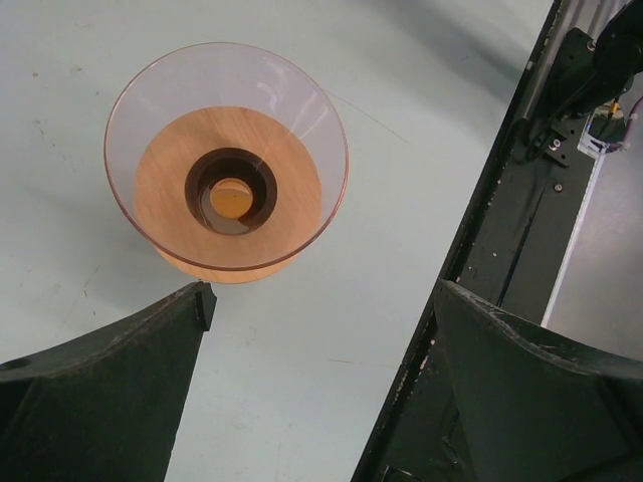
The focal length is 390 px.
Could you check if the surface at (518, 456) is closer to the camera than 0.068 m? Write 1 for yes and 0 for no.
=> 0
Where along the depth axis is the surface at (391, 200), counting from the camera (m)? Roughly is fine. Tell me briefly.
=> Relative to the camera, the surface at (391, 200) sits at a depth of 0.44 m.
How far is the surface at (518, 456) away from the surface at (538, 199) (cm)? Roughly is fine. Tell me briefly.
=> The distance separating the surface at (518, 456) and the surface at (538, 199) is roughly 47 cm.
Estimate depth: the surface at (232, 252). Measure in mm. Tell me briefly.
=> Along the camera's viewing axis, the surface at (232, 252) is 254 mm out.
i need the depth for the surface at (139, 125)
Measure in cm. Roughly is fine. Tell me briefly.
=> In camera coordinates, the surface at (139, 125) has a depth of 21 cm.
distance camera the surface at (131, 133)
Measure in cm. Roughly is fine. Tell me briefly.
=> The surface at (131, 133) sits 21 cm from the camera.
